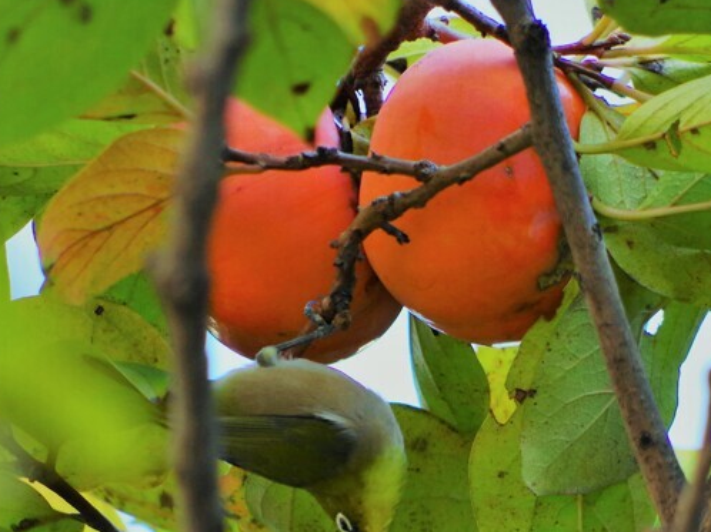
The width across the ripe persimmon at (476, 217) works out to fifty-four millimetres.
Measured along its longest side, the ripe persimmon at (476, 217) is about eighty-seven millimetres.
